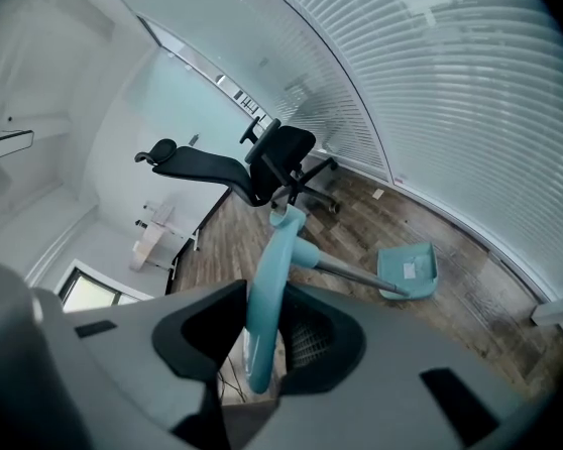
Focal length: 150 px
What's the range from the camera to the black office chair seen at (276, 161)? Don't guess: give skip if it isn't shown. Answer: approximately 27.7in
I'm wondering how far point (189, 199) is from point (253, 251). Answer: approximately 69.7in
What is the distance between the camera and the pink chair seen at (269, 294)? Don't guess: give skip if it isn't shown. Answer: skip
